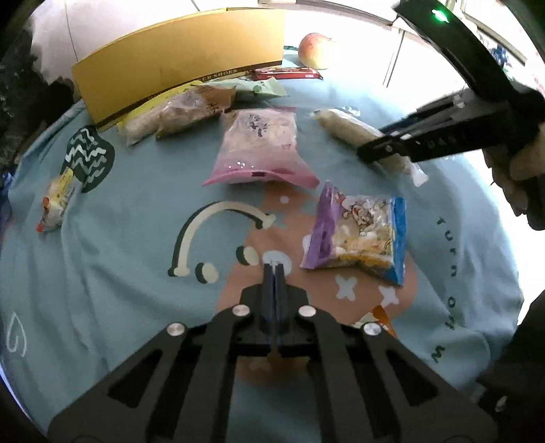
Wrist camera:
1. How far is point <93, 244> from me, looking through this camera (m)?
0.127
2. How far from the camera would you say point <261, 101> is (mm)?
230
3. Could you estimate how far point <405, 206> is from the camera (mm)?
145
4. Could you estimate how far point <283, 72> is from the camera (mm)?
273
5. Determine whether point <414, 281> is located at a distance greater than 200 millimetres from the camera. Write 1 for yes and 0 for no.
0
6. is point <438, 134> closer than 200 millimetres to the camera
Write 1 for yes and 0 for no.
1
